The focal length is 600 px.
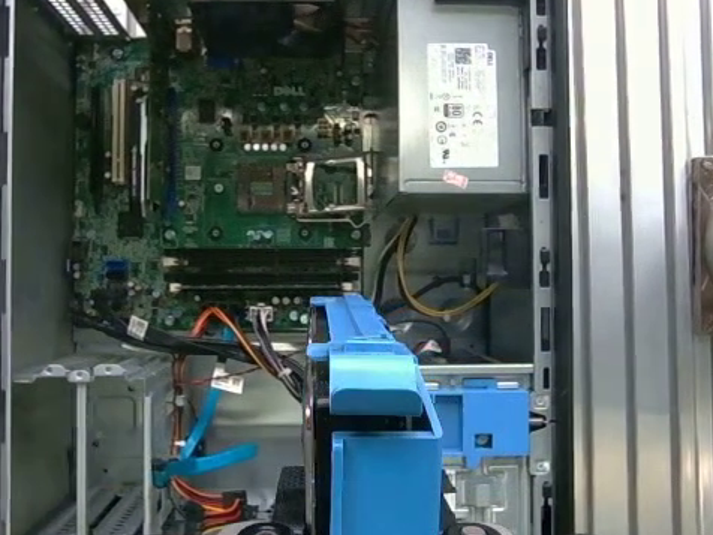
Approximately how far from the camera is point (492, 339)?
0.50 m

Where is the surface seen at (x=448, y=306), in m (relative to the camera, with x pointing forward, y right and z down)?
(0.516, 0.078, 0.033)

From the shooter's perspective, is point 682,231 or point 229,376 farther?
point 682,231

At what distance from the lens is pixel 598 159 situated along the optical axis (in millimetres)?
545

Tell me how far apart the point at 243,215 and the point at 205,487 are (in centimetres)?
23.7

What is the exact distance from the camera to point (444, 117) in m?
0.37

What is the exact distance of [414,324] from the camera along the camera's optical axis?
0.49 metres

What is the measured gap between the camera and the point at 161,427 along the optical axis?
39.3cm

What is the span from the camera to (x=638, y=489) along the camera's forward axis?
1.780 feet

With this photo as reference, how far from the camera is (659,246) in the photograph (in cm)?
54.8

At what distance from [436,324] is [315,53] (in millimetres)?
233

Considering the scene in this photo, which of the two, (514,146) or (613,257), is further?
(613,257)

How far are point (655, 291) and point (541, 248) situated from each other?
0.798 feet

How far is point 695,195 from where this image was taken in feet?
1.79

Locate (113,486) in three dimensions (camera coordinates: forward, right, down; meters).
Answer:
(0.484, -0.204, 0.183)

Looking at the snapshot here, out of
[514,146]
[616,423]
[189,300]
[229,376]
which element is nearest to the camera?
[514,146]

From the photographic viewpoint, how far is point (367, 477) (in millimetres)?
109

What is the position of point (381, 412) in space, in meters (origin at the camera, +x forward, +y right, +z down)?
(0.110, 0.004, 0.027)

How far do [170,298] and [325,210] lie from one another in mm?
149

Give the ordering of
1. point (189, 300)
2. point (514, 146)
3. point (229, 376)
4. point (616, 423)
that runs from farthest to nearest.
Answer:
point (616, 423), point (189, 300), point (229, 376), point (514, 146)

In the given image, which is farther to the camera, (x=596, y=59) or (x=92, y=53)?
(x=596, y=59)

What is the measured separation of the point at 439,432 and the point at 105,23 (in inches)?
18.34

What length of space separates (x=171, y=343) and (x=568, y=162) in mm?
293
